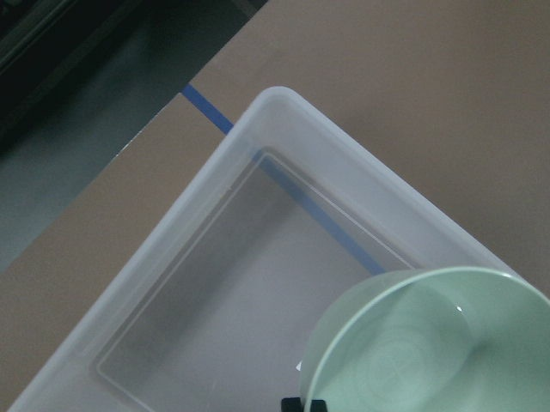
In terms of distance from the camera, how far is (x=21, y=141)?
106.5 centimetres

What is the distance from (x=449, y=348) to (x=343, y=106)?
192 mm

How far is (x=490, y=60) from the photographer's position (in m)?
0.332

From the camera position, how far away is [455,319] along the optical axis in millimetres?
212

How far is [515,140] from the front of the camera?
33.2cm

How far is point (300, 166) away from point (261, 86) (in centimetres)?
7.0

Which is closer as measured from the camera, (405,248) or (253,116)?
(253,116)

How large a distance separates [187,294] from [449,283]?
18.7cm

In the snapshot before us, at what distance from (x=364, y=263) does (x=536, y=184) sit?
0.161m

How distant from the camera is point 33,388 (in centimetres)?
20.5

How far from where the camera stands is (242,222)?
309 millimetres

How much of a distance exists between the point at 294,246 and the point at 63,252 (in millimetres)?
173

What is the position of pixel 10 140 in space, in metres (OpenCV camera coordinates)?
(-0.706, -0.182, 1.062)

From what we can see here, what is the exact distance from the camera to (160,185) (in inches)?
11.96

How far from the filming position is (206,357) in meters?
0.303

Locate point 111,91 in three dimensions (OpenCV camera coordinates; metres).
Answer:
(-0.448, -0.320, 1.090)

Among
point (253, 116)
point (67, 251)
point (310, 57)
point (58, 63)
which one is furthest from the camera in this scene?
point (58, 63)

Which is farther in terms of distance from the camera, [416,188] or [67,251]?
[416,188]

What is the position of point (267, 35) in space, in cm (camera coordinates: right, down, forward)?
(-0.6, -13.6, 31.5)

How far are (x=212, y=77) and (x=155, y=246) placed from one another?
0.155 metres

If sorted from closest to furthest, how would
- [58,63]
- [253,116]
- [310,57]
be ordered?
[253,116], [310,57], [58,63]

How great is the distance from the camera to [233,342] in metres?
0.305
